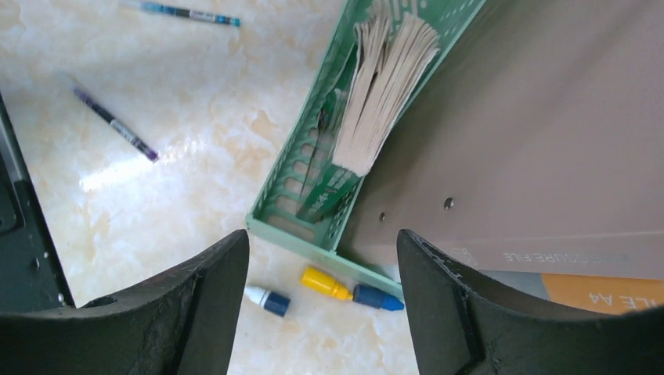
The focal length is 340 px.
Operator: Does the yellow-and-blue marker at <345, 288> appear on the left or right relative to the tool tip?
Robot: Right, no doubt.
Operator: Along the direction of approach, how far does the yellow-and-blue marker at <345, 288> lie ahead of the tips?
Robot: 7.6 centimetres along the approach axis.
